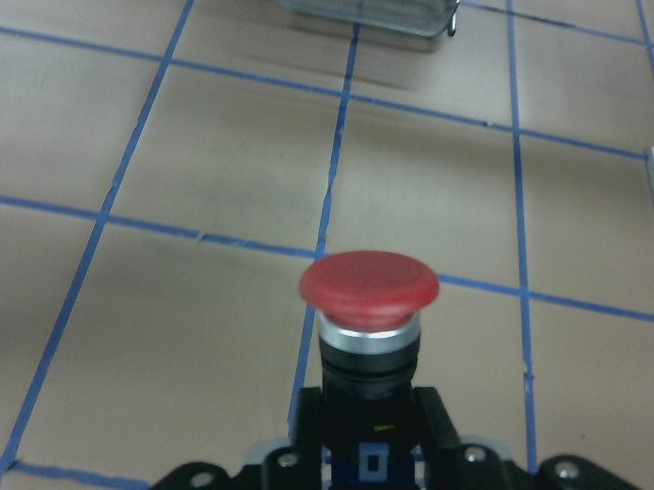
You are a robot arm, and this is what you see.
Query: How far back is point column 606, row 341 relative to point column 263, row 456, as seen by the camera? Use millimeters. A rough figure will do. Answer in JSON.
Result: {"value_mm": 413}
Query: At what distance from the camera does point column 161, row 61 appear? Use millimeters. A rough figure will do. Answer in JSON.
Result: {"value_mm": 618}
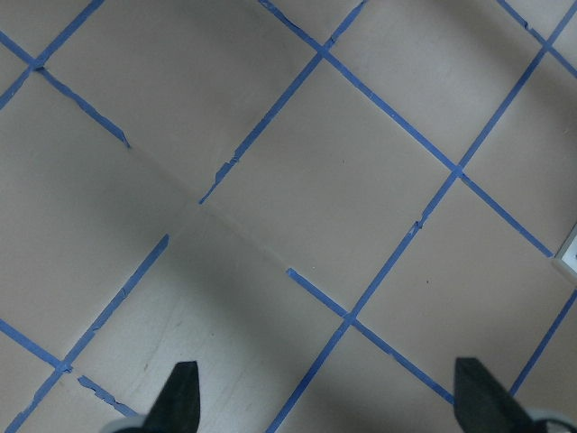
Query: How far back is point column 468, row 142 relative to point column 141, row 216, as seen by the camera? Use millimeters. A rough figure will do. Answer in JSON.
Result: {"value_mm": 83}
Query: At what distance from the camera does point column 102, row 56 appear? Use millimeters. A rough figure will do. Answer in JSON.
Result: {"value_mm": 487}
